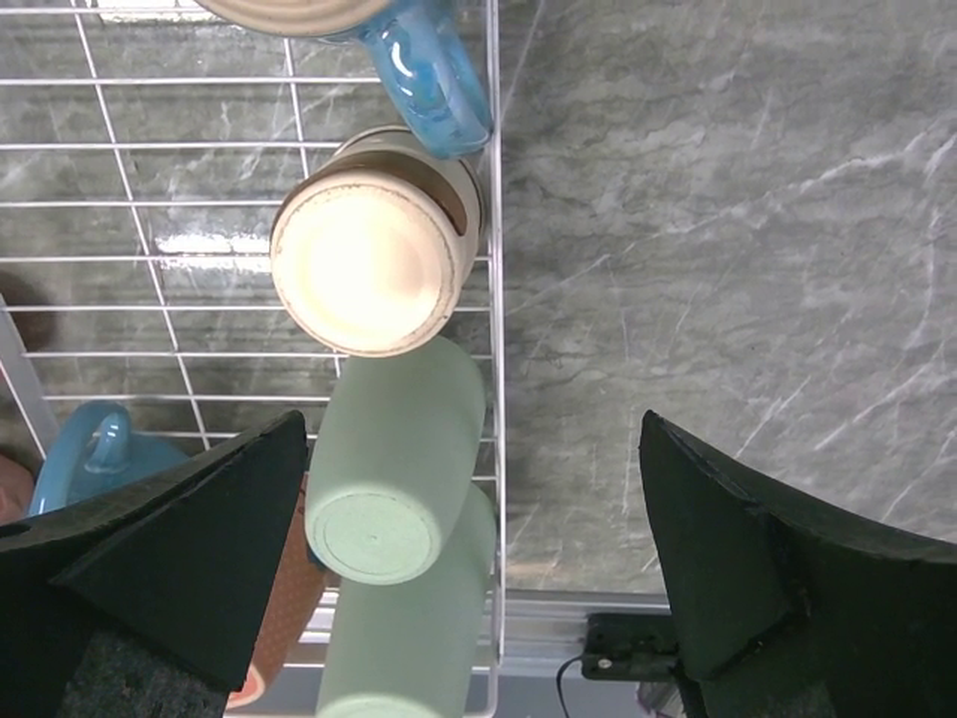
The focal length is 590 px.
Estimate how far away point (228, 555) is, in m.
0.107
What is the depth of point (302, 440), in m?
0.150
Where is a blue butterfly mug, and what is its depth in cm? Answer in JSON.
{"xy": [410, 38], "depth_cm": 15.2}
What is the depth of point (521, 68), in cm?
28.4
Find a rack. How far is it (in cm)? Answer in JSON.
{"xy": [187, 337], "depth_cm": 35.4}
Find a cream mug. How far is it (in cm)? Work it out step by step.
Position in the image: (374, 246)
Opposite edges: (289, 195), (461, 289)
Size in pixels = sqrt((461 - 289)^2 + (289 - 195)^2) = 196 px
Actual size: about 6.2 cm
Depth = focal length * actual size / size in pixels = 590 * 6.2 / 196 = 18.7 cm
